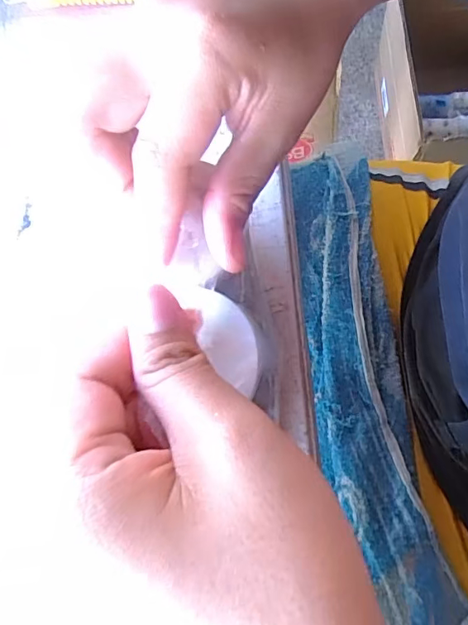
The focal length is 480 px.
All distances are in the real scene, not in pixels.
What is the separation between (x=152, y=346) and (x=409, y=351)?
12.12 inches

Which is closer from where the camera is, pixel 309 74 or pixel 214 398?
pixel 214 398

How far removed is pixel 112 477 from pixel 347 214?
327 mm

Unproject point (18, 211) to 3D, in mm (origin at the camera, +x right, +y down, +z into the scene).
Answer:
(-119, -62, 291)

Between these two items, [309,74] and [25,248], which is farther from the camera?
[25,248]

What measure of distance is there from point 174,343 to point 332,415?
302 mm

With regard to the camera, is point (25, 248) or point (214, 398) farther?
point (25, 248)

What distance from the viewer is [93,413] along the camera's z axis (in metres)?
0.138

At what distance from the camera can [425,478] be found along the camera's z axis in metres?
0.407

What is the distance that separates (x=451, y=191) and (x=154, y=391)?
0.368 meters

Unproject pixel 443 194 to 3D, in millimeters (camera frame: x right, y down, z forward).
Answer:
(198, -110, 410)

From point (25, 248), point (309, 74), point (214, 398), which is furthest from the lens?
point (25, 248)

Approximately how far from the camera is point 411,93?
66.2 centimetres

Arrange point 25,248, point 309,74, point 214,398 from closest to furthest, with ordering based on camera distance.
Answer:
point 214,398 < point 309,74 < point 25,248

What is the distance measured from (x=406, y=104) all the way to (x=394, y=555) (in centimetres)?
60.5

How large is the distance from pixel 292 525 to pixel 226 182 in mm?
102

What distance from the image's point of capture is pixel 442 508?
1.312 feet

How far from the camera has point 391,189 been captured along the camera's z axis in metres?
0.424

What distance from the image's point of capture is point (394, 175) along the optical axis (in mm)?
427

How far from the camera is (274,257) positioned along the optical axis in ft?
0.892

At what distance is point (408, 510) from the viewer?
15.33 inches

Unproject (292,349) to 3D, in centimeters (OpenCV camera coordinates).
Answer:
(3.4, 1.7, 27.0)

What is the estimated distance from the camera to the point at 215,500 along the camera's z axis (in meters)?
0.122
